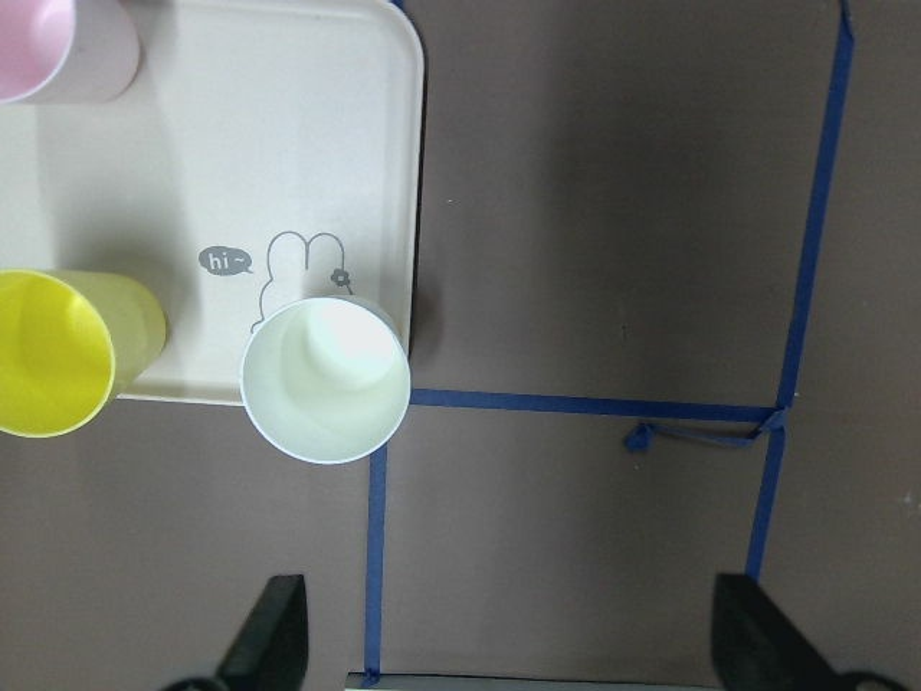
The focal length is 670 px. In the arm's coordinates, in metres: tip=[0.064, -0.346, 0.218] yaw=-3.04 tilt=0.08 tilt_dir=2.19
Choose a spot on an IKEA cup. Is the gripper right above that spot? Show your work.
IKEA cup: pixel (324, 367)
Going straight down, the gripper lands at: (471, 372)
Error right in the picture ≈ -0.085 m
Error up in the picture ≈ 0.006 m
Picture right, in the arm's axes = (cos(yaw), sin(yaw)) = (cos(-3.04), sin(-3.04)) = (-0.995, -0.101)
Picture up, in the arm's axes = (-sin(yaw), cos(yaw)) = (0.101, -0.995)
Move = error right · picture right + error up · picture up = -0.085 · (-0.995, -0.101) + 0.006 · (0.101, -0.995) = (0.085, 0.003) m
Target = tip + move = (0.064, -0.346) + (0.085, 0.003) = (0.149, -0.343) m
Distance to move = √(0.085² + 0.003²) = 0.085 m
Lined up (within 0.02 m)? 0.085 ≥ 0.02, so no
